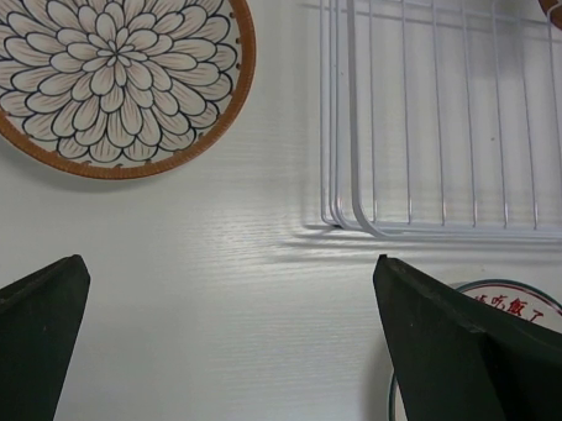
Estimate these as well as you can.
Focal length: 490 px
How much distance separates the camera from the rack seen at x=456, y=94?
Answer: 44.1 cm.
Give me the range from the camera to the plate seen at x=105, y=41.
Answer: 35.0 cm.
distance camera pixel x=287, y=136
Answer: 38.8 cm.
